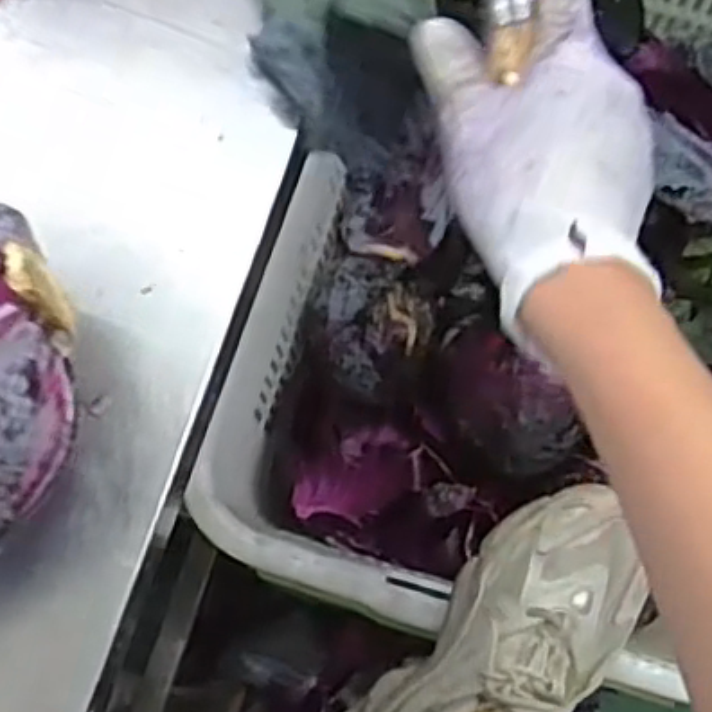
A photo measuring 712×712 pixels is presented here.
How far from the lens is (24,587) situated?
0.40 m

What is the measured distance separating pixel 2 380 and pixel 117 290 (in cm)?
11.5

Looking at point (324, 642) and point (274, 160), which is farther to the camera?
point (324, 642)

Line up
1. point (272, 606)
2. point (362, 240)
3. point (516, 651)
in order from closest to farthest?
point (362, 240), point (516, 651), point (272, 606)

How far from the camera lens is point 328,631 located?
1109 millimetres

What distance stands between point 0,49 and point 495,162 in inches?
9.74

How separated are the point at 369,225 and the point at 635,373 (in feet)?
0.70

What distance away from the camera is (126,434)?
410 millimetres

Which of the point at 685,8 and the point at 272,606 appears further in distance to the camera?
the point at 272,606

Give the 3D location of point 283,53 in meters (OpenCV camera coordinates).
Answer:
(-0.031, -0.129, 0.430)

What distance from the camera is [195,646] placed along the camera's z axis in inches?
40.13

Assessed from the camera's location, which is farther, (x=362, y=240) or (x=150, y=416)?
(x=362, y=240)

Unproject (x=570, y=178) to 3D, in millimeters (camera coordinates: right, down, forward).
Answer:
(68, -56, 317)

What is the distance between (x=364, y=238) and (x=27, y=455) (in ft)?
0.68

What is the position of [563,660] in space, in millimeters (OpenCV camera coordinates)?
(114, 167, 544)

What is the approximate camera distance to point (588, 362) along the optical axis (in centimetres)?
30.2

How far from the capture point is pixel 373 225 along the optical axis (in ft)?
1.59

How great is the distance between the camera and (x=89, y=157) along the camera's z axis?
439 mm

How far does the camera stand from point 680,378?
298mm

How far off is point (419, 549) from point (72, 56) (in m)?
0.49

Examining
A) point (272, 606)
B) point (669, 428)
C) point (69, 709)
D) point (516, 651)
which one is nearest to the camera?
point (669, 428)

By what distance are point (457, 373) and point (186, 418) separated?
1.292 feet

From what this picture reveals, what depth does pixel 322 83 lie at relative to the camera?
0.43 meters
